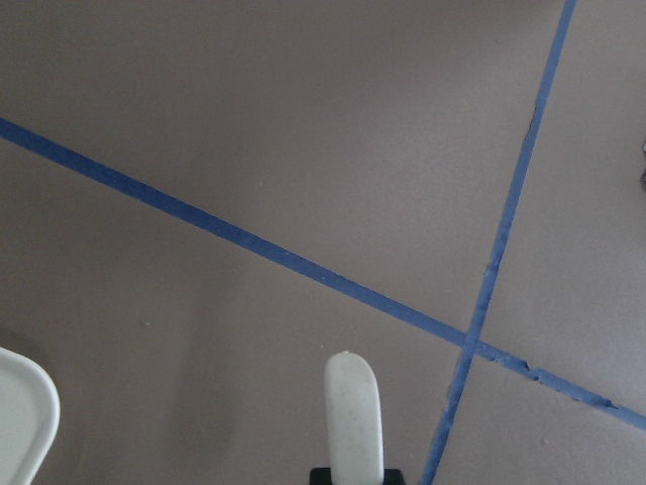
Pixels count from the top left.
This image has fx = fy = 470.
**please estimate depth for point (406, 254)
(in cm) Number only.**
31.5

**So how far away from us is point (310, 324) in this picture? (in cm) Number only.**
28.9

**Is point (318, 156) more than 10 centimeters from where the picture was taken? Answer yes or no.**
Yes.

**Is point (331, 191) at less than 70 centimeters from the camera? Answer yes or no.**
Yes.

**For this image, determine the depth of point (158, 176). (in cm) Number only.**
27.4

